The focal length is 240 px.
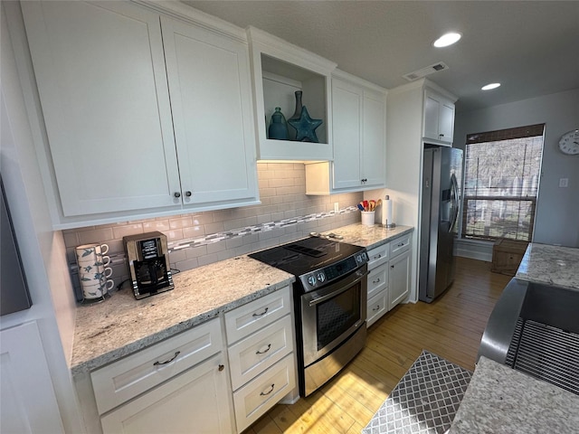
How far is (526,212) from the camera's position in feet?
11.3

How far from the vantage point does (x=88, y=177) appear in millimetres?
1048

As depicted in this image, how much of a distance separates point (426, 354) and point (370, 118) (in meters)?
2.25

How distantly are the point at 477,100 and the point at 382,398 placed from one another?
3.68m

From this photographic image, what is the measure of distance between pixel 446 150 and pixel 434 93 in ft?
2.07

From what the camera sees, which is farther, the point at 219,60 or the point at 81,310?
the point at 219,60

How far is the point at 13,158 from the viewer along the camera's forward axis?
67cm

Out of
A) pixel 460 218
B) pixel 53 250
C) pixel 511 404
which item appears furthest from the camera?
pixel 460 218

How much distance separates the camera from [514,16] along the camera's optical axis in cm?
141

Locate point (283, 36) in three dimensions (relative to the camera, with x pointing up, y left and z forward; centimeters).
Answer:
(117, 4, 153)

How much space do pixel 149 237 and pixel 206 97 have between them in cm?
85

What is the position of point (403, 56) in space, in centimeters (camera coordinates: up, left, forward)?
(125, -89, 183)

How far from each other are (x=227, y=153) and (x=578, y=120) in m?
4.28

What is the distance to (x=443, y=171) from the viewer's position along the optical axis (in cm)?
250

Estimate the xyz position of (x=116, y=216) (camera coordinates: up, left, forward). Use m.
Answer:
(0.00, 0.83, 1.13)

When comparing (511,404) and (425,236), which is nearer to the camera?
(511,404)

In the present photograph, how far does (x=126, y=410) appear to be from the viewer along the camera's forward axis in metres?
0.96

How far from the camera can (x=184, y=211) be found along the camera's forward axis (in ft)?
4.34

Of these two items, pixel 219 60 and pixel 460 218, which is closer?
pixel 219 60

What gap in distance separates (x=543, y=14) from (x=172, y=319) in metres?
2.63

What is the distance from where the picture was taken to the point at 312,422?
1498 millimetres

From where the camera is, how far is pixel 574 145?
9.71ft

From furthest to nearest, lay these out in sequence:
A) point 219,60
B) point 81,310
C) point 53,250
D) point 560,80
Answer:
point 560,80 > point 219,60 > point 81,310 > point 53,250
